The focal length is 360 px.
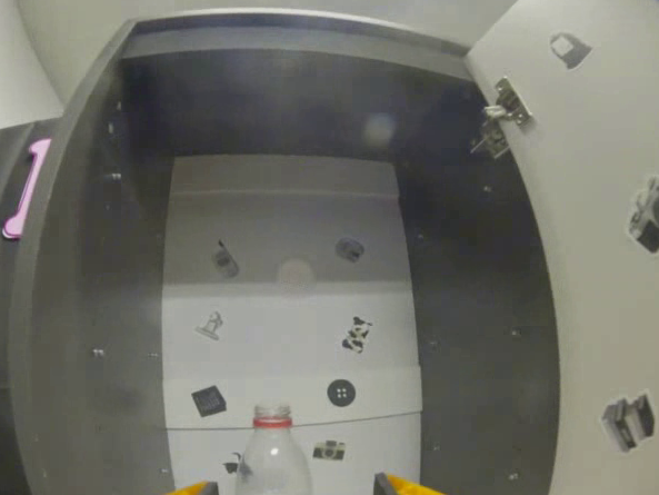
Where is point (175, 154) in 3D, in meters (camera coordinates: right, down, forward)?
(-0.209, -0.156, 0.450)

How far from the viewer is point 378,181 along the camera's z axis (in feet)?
1.698

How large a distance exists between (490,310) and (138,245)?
34.3 cm

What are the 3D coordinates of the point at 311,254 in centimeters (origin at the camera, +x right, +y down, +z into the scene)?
(-2.2, 0.9, 44.7)

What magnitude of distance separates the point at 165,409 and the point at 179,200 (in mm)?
300

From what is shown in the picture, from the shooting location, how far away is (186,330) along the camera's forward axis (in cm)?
37.3

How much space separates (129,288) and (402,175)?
39.5 cm

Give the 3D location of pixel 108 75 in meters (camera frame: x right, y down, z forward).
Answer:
(-0.169, -0.170, 0.215)

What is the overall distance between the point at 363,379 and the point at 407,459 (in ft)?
0.455

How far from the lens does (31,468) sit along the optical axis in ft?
0.297

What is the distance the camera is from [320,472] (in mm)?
339

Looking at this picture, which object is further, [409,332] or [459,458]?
[409,332]

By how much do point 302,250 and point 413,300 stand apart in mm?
162

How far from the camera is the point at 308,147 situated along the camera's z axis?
1.565 feet

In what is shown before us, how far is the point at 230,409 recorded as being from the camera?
34.7 centimetres

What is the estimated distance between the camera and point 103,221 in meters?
0.230

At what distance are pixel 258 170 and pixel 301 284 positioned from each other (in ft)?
0.634

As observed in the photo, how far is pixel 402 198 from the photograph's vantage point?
500 mm

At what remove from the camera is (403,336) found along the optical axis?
16.90 inches
